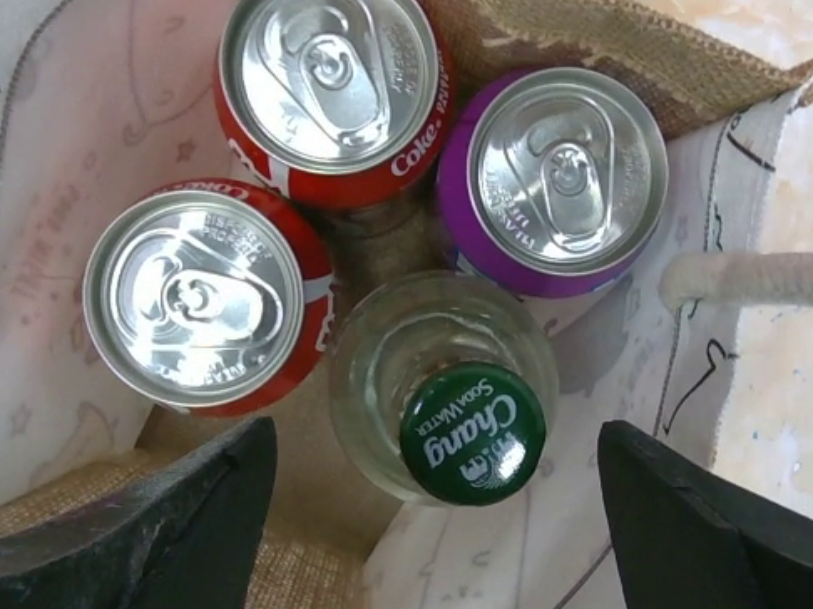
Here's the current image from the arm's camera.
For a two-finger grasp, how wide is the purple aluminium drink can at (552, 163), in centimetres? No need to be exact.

6 centimetres.

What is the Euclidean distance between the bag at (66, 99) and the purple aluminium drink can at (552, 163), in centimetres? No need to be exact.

12 centimetres.

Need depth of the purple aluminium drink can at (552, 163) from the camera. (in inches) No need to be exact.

7 inches.

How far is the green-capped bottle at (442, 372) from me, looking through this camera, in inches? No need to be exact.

5 inches.

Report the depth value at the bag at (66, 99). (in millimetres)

155 millimetres.

